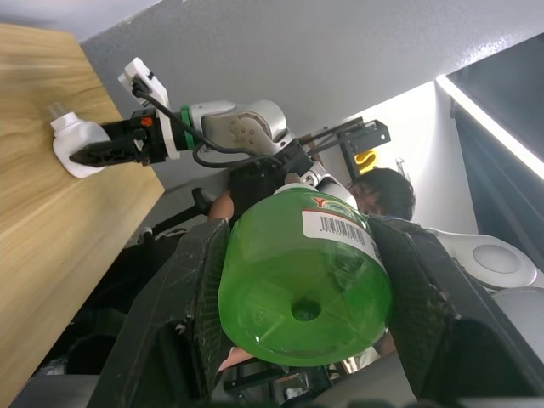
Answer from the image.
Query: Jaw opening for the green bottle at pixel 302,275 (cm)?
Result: I'd estimate 3.9 cm.
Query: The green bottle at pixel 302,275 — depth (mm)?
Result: About 74 mm from the camera.
